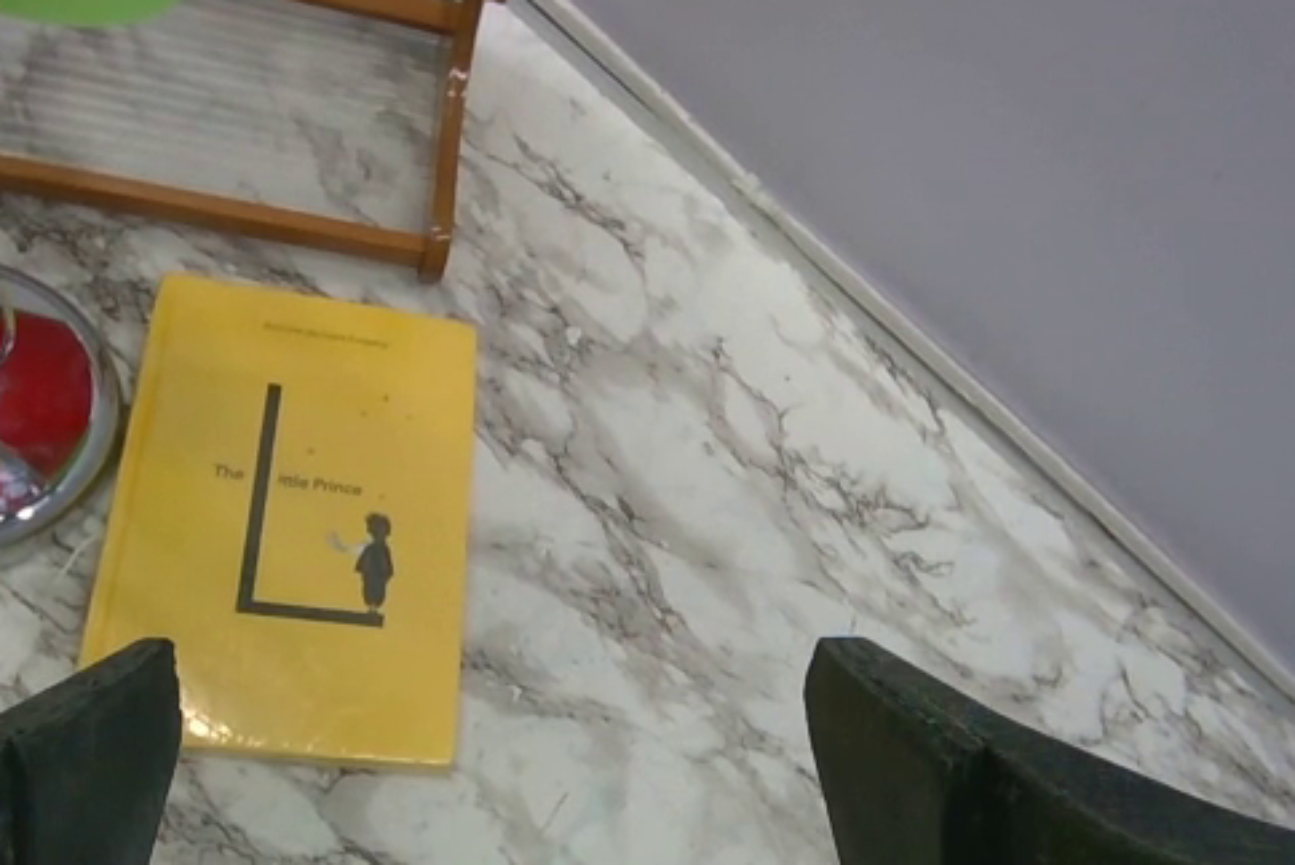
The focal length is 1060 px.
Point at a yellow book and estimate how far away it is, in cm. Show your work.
Position in the image: (284, 536)
Edge pixels: (117, 498), (465, 558)
Apparent span = sqrt((465 - 117)^2 + (558 - 498)^2) = 353 px
True span ≈ 14.7 cm
Distance = focal length * true span / apparent span = 1060 * 14.7 / 353 = 44.1 cm
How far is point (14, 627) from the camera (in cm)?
41.4
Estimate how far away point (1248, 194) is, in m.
0.469
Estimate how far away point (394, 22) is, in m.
0.601
